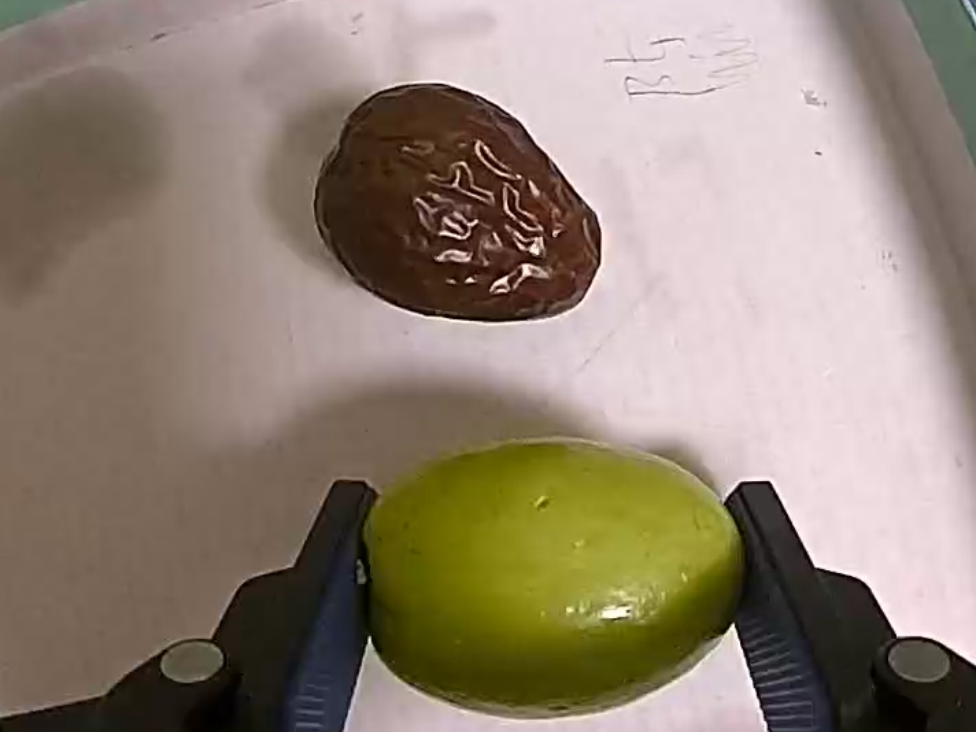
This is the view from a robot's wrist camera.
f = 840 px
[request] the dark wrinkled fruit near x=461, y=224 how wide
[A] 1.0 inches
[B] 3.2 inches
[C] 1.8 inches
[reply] [C] 1.8 inches
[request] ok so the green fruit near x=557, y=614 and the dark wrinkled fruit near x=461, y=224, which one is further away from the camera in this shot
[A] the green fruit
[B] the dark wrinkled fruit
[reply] [B] the dark wrinkled fruit
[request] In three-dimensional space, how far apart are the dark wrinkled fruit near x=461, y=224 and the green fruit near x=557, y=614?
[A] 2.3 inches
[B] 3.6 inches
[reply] [A] 2.3 inches
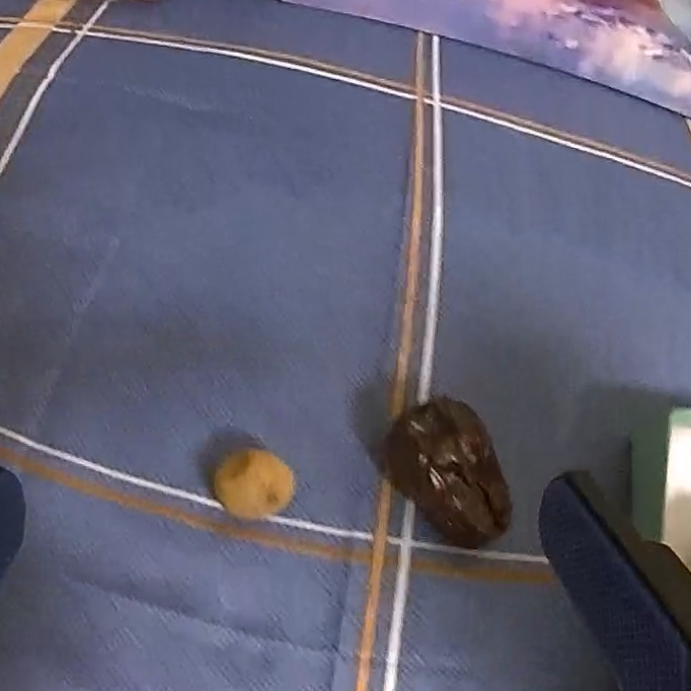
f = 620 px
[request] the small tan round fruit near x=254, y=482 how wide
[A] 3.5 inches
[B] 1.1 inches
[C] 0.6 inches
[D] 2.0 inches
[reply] [B] 1.1 inches
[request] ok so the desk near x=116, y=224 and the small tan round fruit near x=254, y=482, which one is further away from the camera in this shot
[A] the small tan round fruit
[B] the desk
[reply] [B] the desk
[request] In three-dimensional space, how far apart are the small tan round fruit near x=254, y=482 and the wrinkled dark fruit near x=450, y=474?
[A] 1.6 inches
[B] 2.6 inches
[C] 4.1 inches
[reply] [B] 2.6 inches
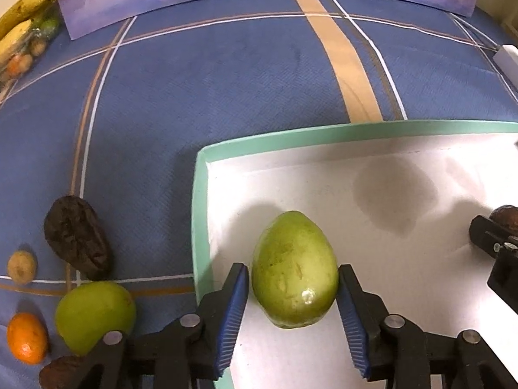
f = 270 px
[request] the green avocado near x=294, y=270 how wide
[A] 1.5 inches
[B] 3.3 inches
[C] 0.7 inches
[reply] [A] 1.5 inches
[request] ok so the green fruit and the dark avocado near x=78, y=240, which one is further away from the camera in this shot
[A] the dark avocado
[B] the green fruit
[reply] [A] the dark avocado
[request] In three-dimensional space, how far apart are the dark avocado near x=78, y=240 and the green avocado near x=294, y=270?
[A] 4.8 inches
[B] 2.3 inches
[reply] [A] 4.8 inches
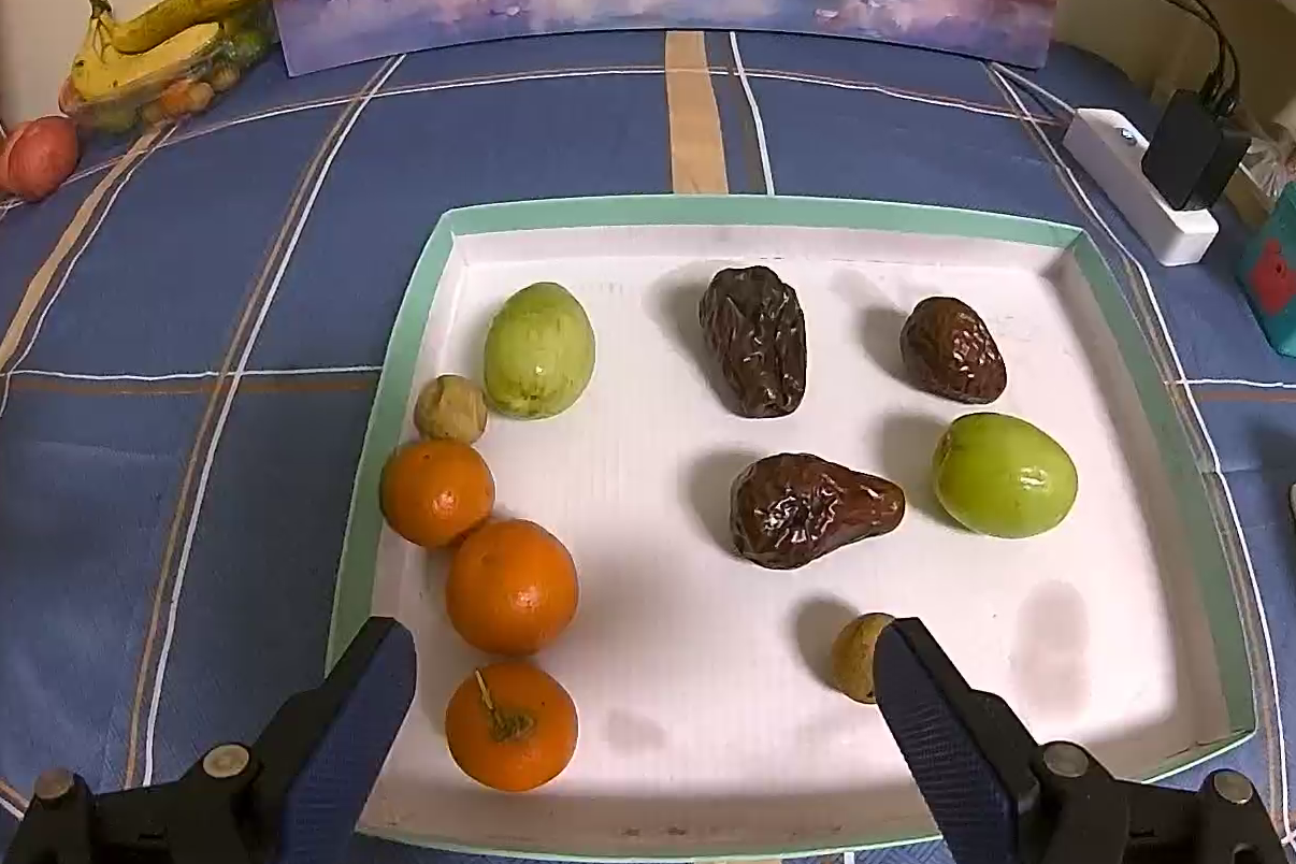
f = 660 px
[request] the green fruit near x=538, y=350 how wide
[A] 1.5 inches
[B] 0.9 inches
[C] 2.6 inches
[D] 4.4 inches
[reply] [A] 1.5 inches
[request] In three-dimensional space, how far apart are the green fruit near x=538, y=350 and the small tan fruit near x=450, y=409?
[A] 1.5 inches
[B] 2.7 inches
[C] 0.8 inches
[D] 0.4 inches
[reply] [A] 1.5 inches
